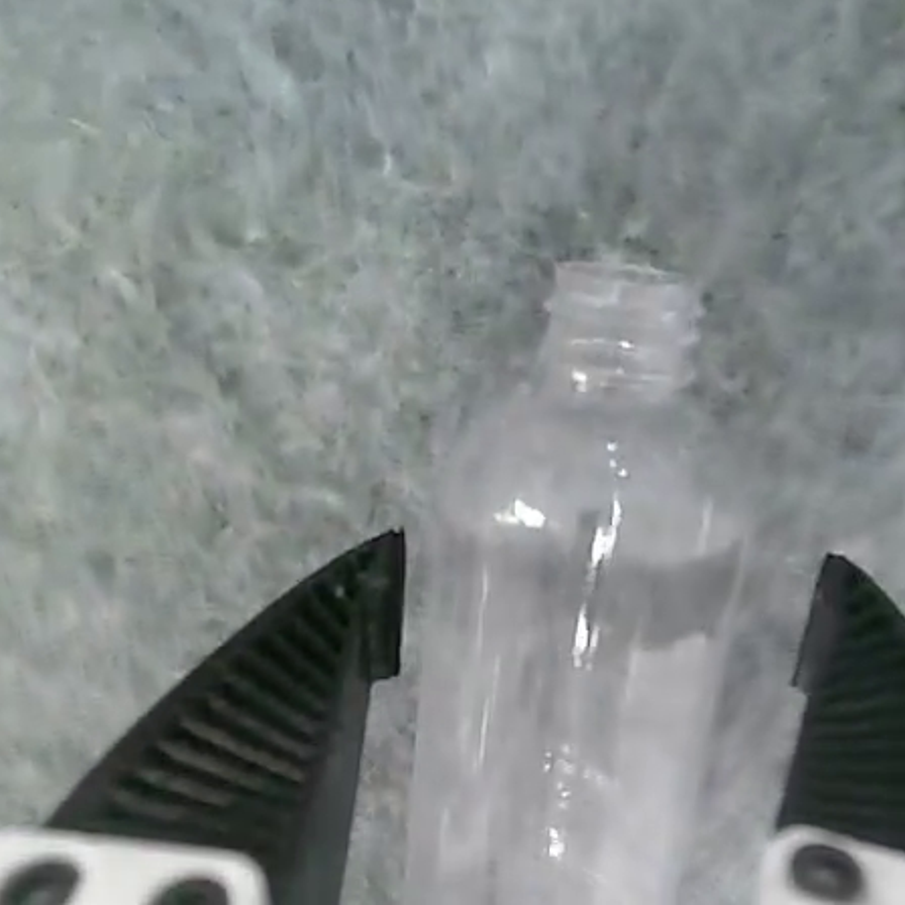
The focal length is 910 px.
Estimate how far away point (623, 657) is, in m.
0.147
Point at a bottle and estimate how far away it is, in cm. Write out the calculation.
Pixel: (584, 556)
Edge pixels: (427, 579), (735, 595)
Size in the image = √((735 - 427)² + (595 - 579)²) = 308 px
True size ≈ 5.0 cm
Depth = focal length · true size / size in the image = 910 · 5.0 / 308 = 14.8 cm
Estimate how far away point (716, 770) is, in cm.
15.9
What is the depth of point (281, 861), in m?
0.078
